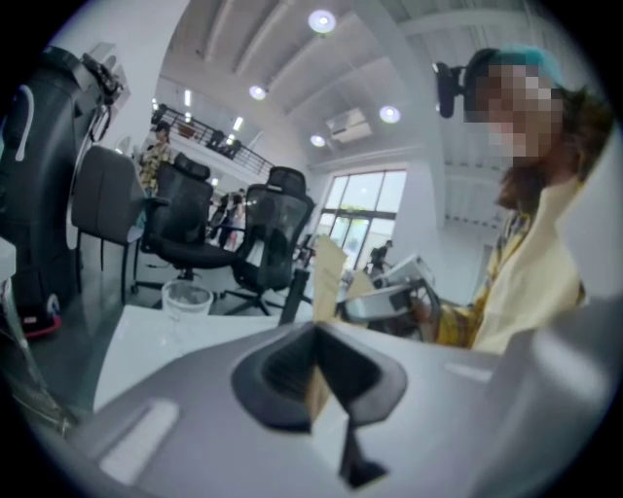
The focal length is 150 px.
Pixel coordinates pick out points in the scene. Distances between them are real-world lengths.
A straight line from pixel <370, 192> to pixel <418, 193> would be 177.9cm long.
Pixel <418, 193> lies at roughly 334.3cm from the camera.
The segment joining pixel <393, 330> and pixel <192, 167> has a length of 156.7cm.
